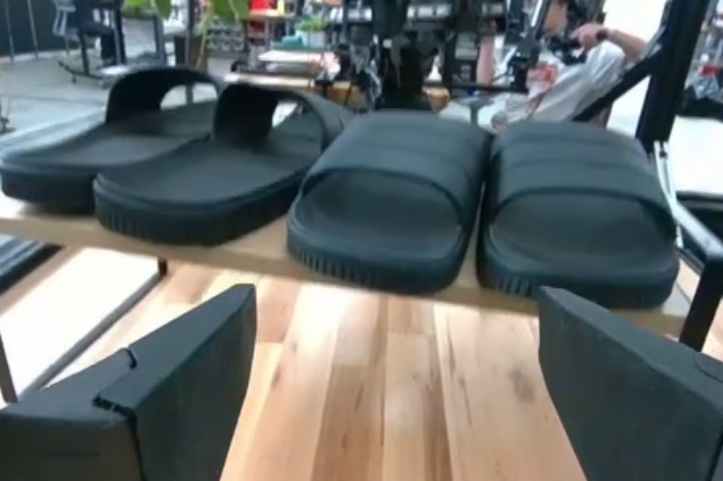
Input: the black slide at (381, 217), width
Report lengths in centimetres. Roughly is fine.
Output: 9
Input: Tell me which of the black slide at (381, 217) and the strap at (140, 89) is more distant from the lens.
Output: strap
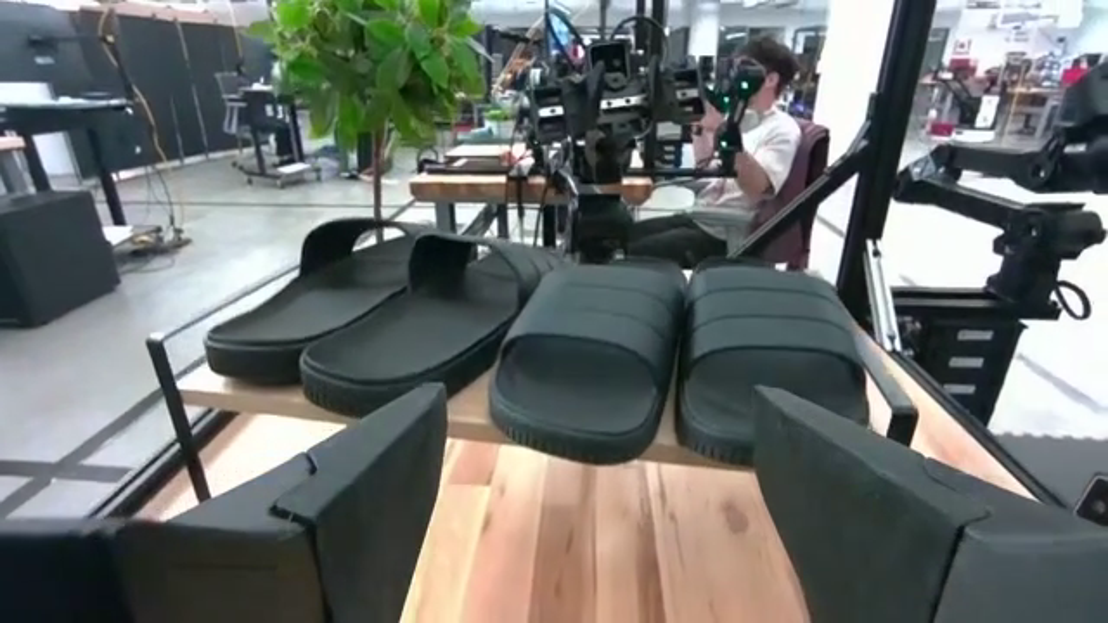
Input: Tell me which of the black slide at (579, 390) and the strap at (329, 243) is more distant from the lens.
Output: strap
